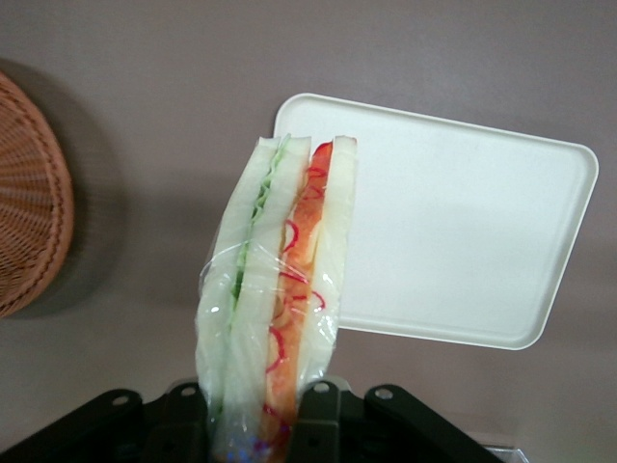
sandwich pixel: (x=274, y=288)
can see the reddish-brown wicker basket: YES
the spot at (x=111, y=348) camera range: 18.8 inches
